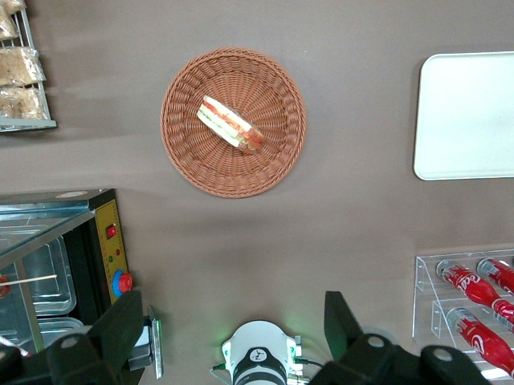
left/right shift for the sandwich at 231,125 = 36 mm left
Wrist-cam up/down from the gripper axis toward the sandwich at 231,125 = up
